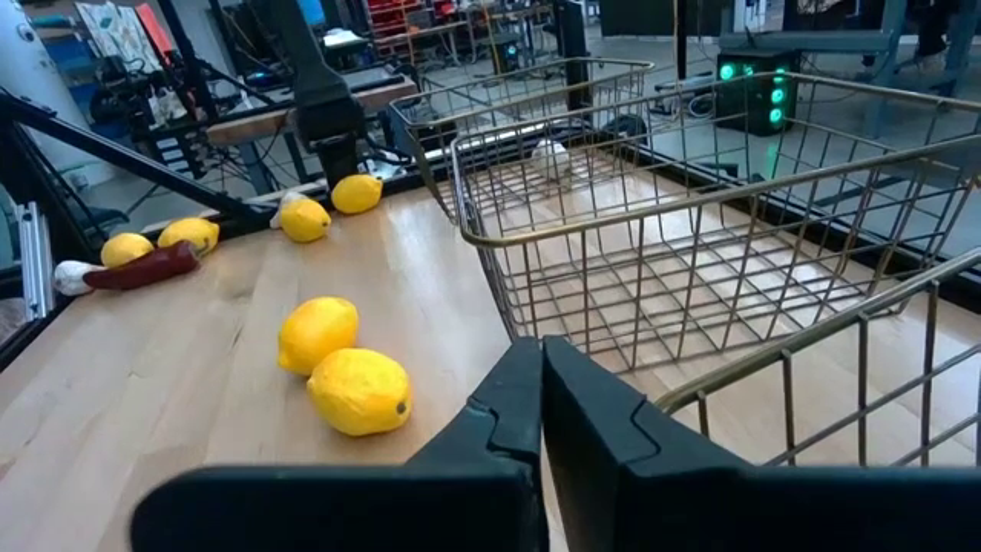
Is the yellow lemon near (359,388) on the gripper's right or left side?
left
Going 0.2 m along the direction the fingers point: short of the yellow lemon near (359,388) still?
no
